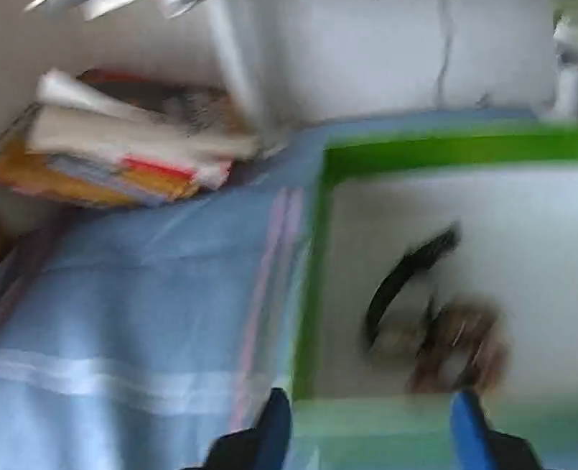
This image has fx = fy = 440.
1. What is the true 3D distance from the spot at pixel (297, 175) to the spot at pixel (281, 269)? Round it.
Looks like 5 inches.
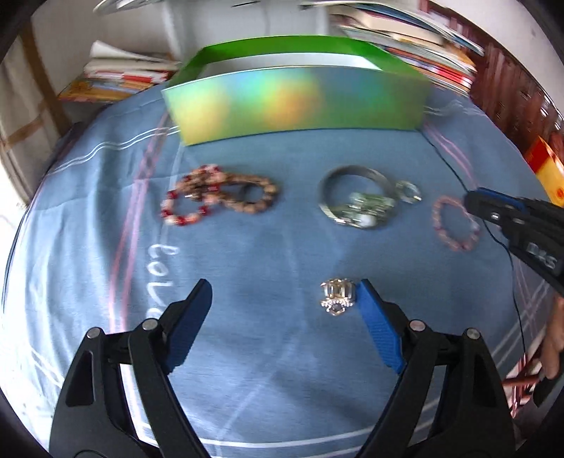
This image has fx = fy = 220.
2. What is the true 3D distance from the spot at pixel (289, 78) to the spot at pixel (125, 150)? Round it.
Looks like 9 inches.
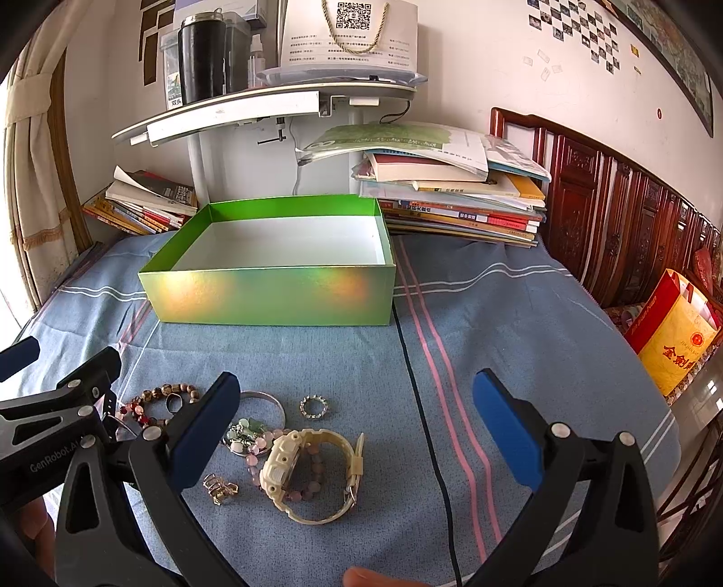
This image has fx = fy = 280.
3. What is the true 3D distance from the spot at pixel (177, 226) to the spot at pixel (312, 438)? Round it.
Looks like 20 inches.
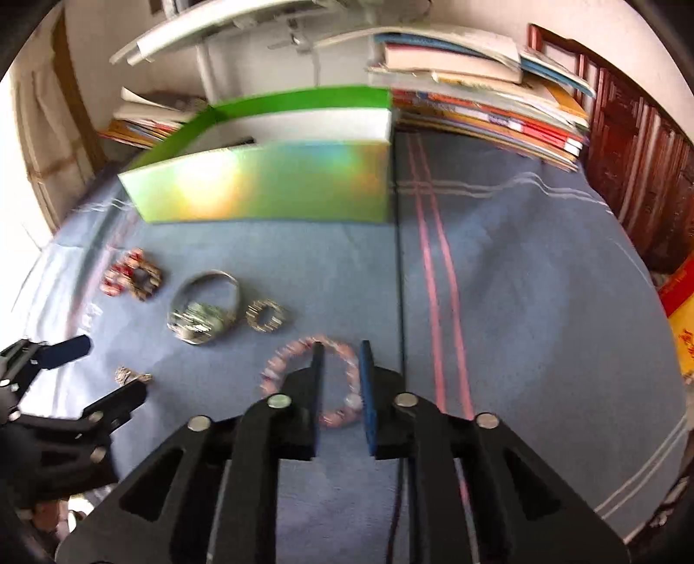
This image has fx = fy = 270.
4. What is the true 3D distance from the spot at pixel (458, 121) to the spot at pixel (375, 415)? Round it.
Looks like 15 inches.
